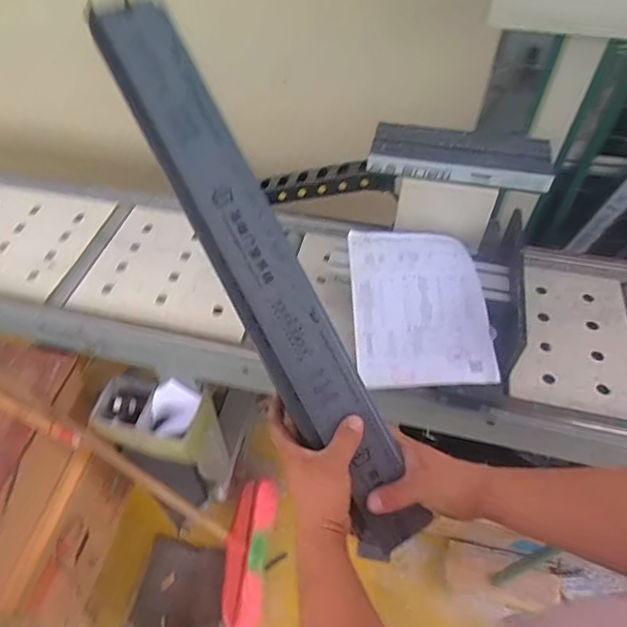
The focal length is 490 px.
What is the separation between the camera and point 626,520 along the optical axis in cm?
45.6

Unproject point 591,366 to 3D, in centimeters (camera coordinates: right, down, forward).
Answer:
(44.9, 8.5, 83.7)

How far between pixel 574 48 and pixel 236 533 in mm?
1268

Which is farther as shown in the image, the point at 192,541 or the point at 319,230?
the point at 192,541

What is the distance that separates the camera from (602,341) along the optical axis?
87.5 cm

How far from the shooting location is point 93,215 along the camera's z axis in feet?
3.506

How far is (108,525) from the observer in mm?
1222

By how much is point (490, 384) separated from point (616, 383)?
0.710ft

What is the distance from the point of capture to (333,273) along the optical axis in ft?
2.916

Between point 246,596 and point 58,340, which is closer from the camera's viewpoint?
point 58,340

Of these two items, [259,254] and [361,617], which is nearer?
[361,617]

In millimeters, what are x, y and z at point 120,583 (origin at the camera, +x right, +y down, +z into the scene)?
(-494, 687, 1245)

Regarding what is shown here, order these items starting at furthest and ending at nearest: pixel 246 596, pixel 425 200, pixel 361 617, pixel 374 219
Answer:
pixel 246 596
pixel 374 219
pixel 425 200
pixel 361 617

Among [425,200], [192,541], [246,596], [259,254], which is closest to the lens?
[259,254]

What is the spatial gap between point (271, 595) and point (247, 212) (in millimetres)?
1126

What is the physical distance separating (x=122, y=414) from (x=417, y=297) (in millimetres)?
642

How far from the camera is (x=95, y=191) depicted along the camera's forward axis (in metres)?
1.122

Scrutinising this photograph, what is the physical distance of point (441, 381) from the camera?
2.522ft

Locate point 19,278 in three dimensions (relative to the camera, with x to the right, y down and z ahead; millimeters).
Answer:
(-610, -73, 979)

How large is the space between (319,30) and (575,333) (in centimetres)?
97.6

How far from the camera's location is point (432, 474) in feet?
1.694

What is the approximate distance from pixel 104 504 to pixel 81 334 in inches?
21.46

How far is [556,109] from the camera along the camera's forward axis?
3.283 feet
